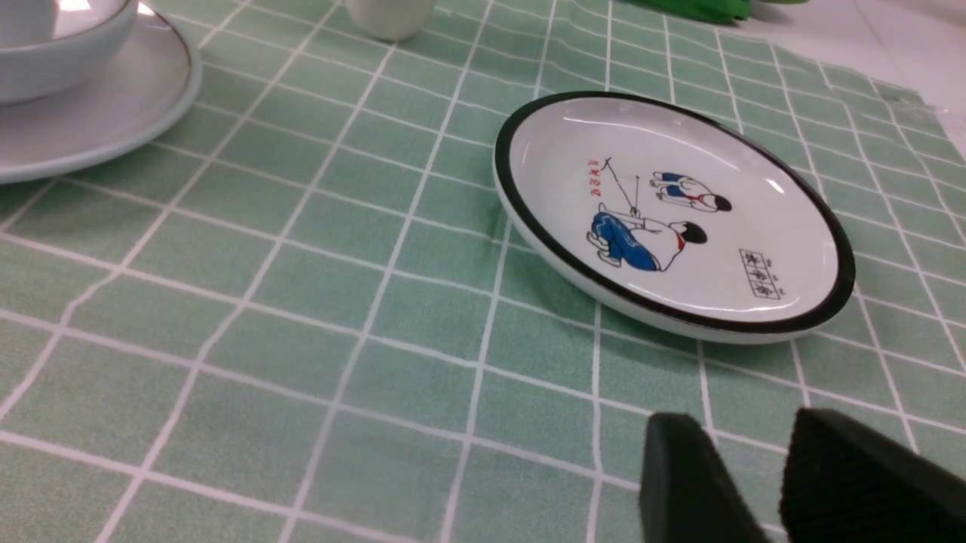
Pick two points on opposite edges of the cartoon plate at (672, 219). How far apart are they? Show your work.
True size ≈ 18.6 cm
Edge pixels: (499, 133), (844, 305)
Apparent size = √((844 − 499)² + (305 − 133)²) = 385 px
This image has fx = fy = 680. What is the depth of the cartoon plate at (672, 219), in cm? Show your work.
Distance from the camera = focal length × true size / apparent size = 680 × 18.6 / 385 = 32.9 cm
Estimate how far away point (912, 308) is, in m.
0.373
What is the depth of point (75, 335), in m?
0.239
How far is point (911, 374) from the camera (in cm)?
33.3
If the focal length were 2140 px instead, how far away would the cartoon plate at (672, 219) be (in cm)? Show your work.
Distance from the camera = focal length × true size / apparent size = 2140 × 18.6 / 385 = 103.4 cm
